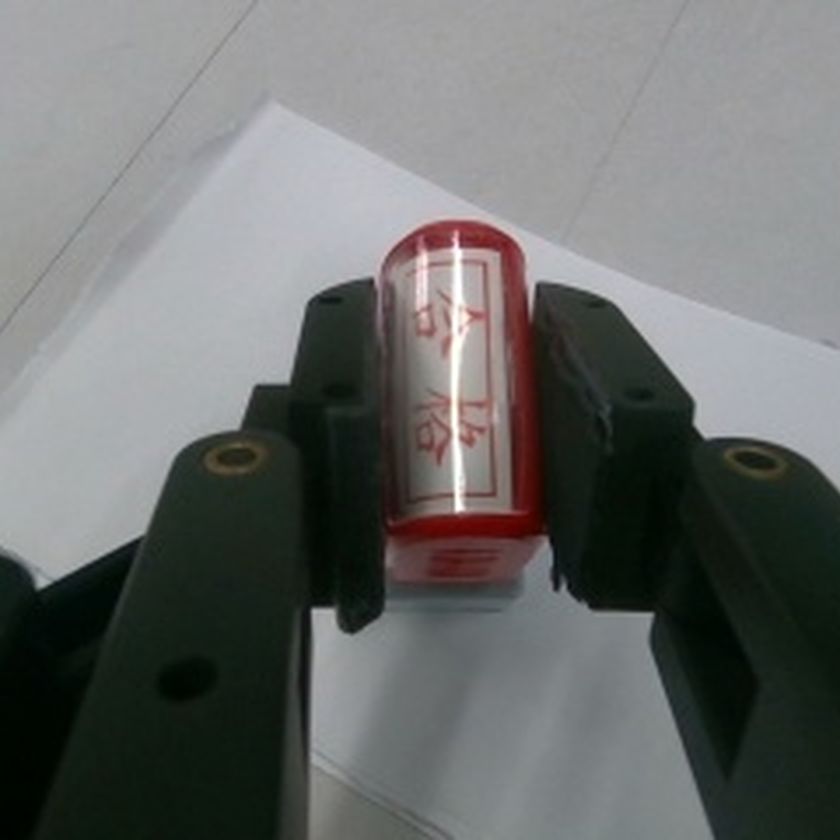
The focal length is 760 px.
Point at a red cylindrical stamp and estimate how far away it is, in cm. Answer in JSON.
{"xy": [460, 470], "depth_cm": 10.0}
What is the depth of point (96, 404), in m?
0.145
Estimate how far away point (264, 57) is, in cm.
17.4
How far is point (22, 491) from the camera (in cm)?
13.9
